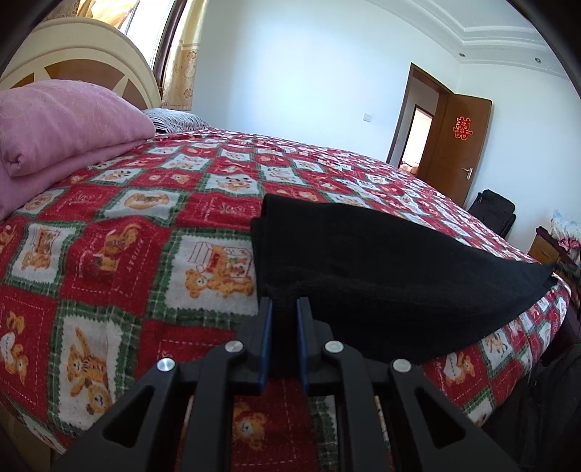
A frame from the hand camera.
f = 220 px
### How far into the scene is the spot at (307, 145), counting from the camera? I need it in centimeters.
125.1 cm

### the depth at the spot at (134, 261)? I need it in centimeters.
13.5 cm

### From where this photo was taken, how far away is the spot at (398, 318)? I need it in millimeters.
128 mm

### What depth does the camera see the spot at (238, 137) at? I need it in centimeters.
93.2 cm

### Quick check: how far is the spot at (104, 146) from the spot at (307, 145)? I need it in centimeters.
114.8 cm

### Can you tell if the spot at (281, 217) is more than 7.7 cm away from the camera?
yep

